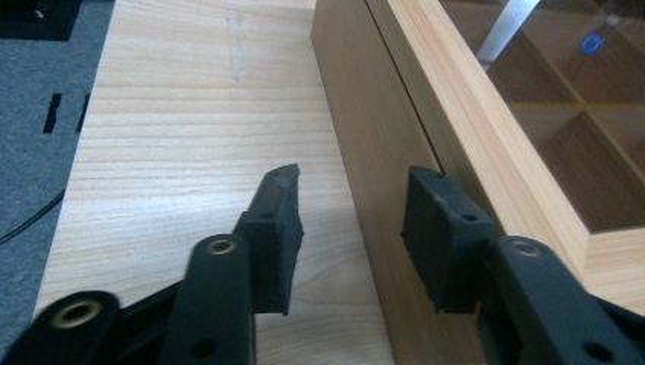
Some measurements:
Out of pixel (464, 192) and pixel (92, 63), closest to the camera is pixel (464, 192).
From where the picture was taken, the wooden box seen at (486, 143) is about 88 mm away.
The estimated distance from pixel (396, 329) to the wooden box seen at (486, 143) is 87 mm.
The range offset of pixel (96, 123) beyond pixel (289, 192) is 86 mm.
